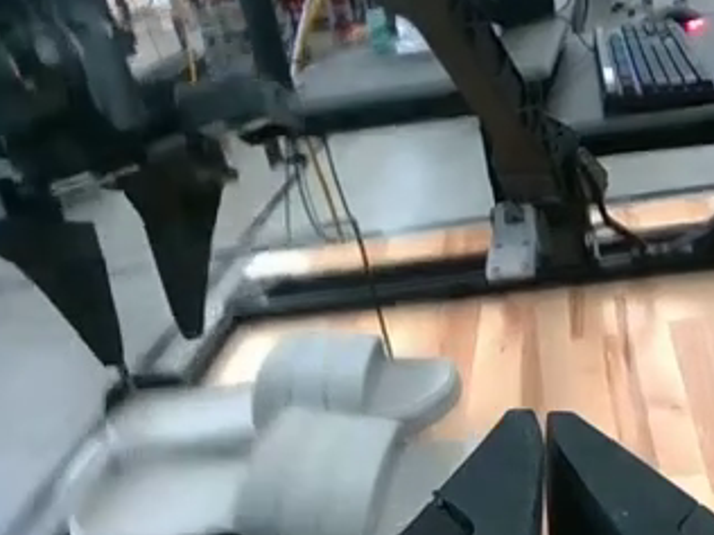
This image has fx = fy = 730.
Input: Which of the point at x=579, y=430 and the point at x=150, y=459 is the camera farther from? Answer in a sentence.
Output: Of the two, the point at x=579, y=430 and the point at x=150, y=459, the farther is the point at x=150, y=459.
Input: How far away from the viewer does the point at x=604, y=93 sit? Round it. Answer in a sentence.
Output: Along the camera's viewing axis, the point at x=604, y=93 is 39 inches out.
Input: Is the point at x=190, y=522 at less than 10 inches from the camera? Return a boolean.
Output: False
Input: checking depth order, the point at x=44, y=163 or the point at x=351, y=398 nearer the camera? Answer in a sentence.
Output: In the comparison between the point at x=44, y=163 and the point at x=351, y=398, the closer to the camera is the point at x=44, y=163.
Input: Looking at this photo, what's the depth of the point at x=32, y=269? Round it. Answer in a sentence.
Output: From where the picture was taken, the point at x=32, y=269 is about 13 inches away.
